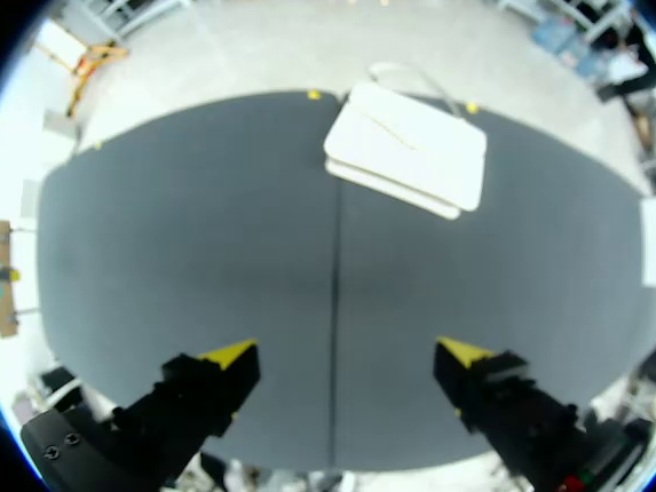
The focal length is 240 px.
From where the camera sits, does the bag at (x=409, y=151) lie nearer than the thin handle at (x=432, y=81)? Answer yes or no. Yes
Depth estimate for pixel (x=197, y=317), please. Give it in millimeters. 335
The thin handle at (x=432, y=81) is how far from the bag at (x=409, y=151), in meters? 0.204
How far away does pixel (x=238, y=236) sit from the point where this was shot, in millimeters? 335
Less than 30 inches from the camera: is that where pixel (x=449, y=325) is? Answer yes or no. Yes
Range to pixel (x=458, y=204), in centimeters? 25.9
